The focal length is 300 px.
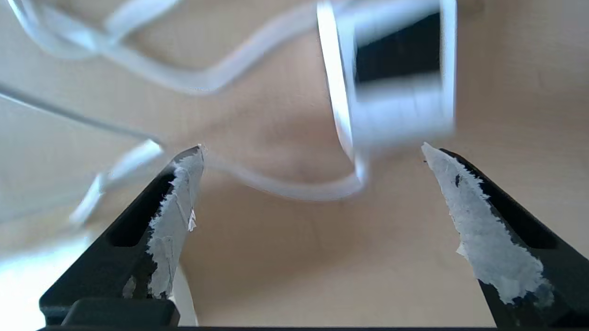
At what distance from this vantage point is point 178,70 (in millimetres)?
147

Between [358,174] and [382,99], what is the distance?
1.74 inches

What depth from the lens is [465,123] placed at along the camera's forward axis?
0.176 m

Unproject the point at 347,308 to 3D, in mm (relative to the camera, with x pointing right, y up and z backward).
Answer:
(38, -104, -217)

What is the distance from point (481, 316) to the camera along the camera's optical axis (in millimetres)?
237

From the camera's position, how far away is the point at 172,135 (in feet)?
0.518

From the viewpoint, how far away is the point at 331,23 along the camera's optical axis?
0.146 metres

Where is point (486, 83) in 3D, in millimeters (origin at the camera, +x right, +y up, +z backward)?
(107, 46, -168)

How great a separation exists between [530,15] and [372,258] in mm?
164

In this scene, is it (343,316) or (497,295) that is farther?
(343,316)

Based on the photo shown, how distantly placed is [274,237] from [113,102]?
11.5 centimetres

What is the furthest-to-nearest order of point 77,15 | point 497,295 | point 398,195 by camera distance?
point 398,195, point 77,15, point 497,295

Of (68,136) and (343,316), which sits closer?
(68,136)

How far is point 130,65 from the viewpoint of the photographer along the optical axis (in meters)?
0.144

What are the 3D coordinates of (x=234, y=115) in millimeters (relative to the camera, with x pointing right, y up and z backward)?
(-31, 26, -158)

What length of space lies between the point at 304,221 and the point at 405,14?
0.125m

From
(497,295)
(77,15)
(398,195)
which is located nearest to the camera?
(497,295)

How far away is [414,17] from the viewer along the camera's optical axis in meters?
0.150

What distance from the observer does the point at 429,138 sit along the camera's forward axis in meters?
0.175

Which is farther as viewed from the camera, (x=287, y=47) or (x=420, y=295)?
(x=420, y=295)

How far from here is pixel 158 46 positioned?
0.142 meters

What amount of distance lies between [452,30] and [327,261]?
15.2cm

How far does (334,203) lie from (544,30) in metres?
0.147
